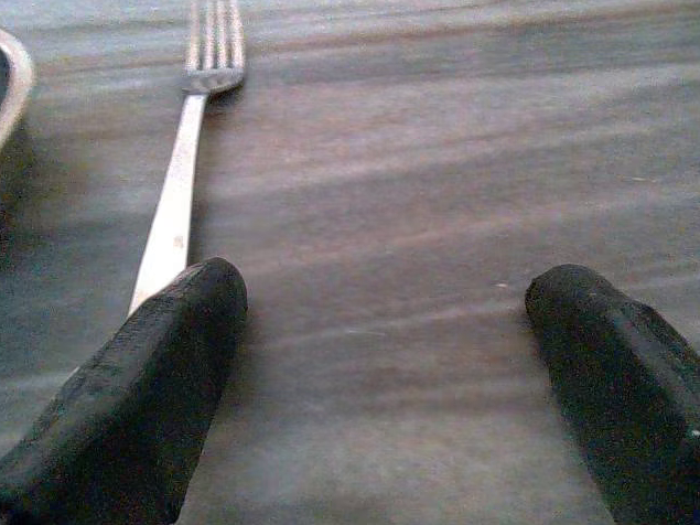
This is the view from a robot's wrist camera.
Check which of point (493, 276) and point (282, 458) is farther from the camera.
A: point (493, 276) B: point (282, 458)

A

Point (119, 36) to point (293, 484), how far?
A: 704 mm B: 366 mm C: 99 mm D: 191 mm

D

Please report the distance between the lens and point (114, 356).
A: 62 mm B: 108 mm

A

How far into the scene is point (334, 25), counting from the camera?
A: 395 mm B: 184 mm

B

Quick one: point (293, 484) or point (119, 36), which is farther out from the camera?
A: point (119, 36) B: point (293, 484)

A

